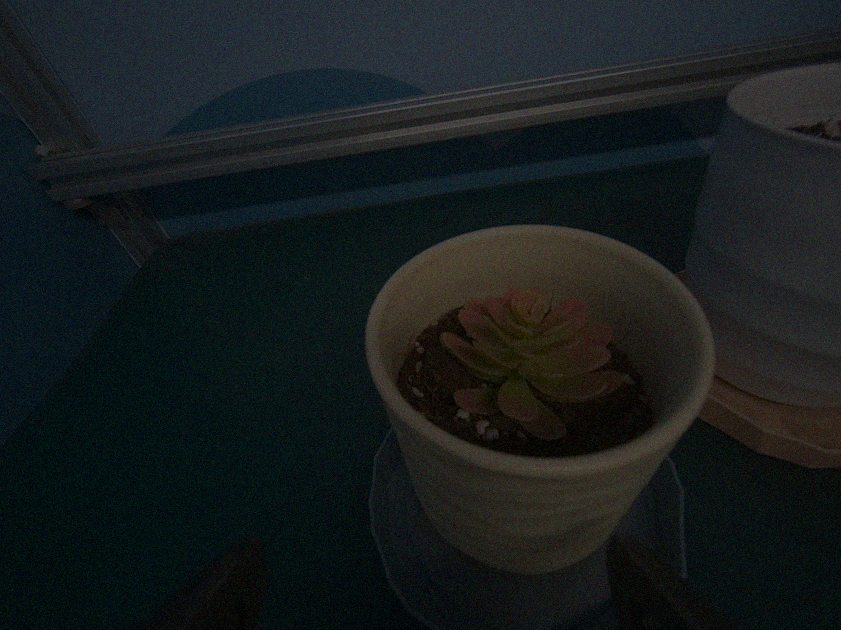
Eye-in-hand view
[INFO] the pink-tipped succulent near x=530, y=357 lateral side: Right.
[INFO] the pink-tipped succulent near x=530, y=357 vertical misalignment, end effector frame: Up 2.2cm.
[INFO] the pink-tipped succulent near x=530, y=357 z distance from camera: 13.0cm.
